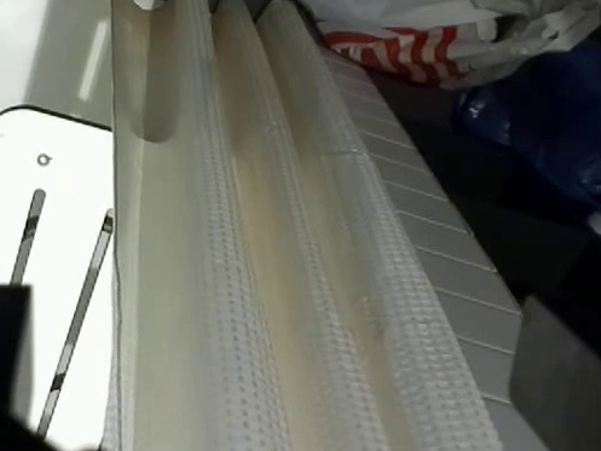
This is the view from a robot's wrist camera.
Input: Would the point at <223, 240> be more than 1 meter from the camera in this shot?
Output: nope
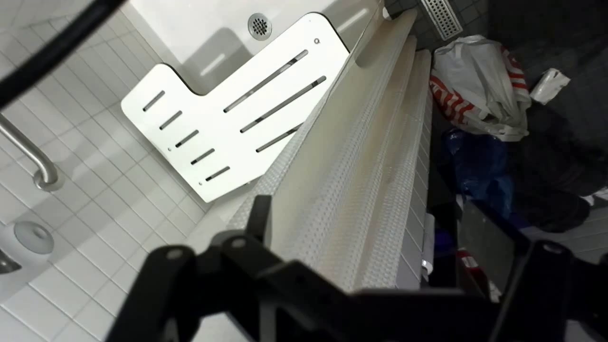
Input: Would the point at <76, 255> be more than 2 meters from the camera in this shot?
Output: nope
